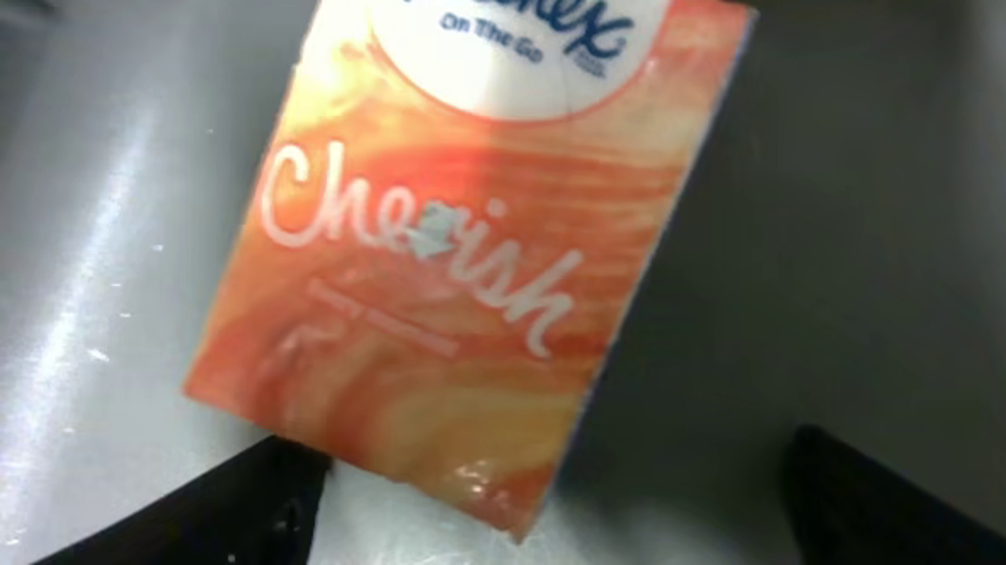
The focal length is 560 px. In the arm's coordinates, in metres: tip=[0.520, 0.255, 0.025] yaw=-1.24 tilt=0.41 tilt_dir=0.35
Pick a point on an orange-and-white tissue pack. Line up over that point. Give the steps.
Orange-and-white tissue pack: pixel (508, 82)
Where the gripper would land: (543, 454)
Gap right in the picture ≈ -0.005 m
Gap up in the picture ≈ 0.057 m
Picture right, in the arm's axes = (cos(yaw), sin(yaw)) = (cos(-1.24), sin(-1.24)) = (0.325, -0.946)
Picture up, in the arm's axes = (-sin(yaw), cos(yaw)) = (0.946, 0.325)
Move = gap right × picture right + gap up × picture up = -0.005 × (0.325, -0.946) + 0.057 × (0.946, 0.325) = (0.052, 0.023) m
Goal = tip + move = (0.520, 0.255) + (0.052, 0.023) = (0.572, 0.278) m
Distance to move = √(0.052² + 0.023²) = 0.057 m
Lined up before moving (within 0.02 m)? 0.057 ≥ 0.02, so no
